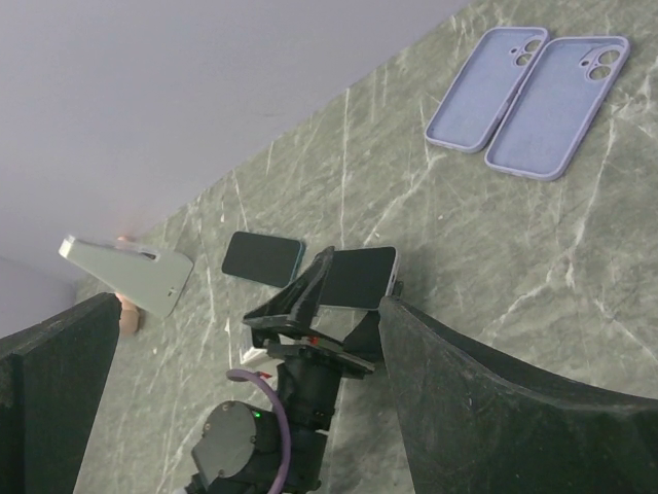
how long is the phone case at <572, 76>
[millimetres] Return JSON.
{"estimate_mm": 156}
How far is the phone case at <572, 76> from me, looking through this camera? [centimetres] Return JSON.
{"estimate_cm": 44.2}
